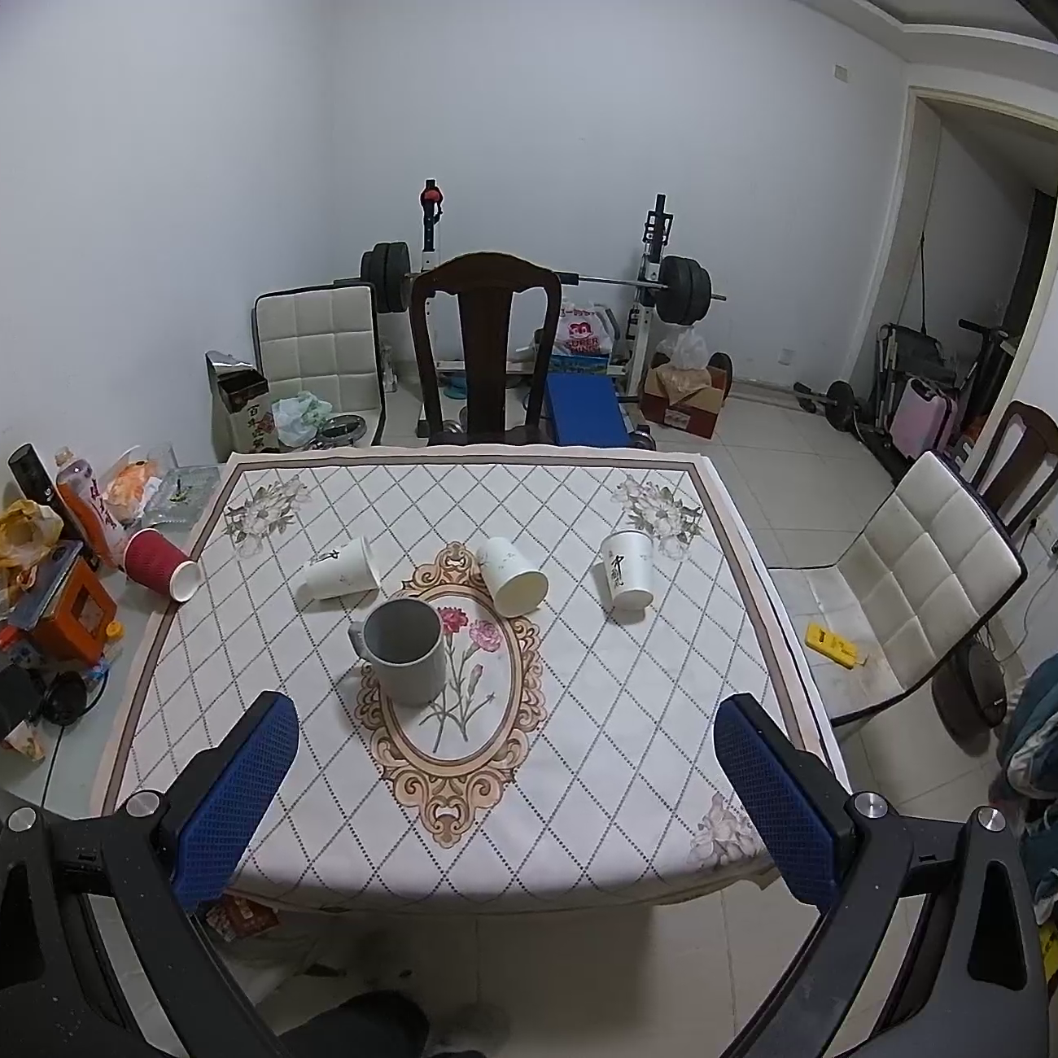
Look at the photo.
In this image, the depth of the red cup is roughly 585mm.
To fit around the mug @ (397, 637), the fingers should spread 83mm.
Between the mug @ (397, 637) and the red cup @ (153, 560), the distance is 395mm.
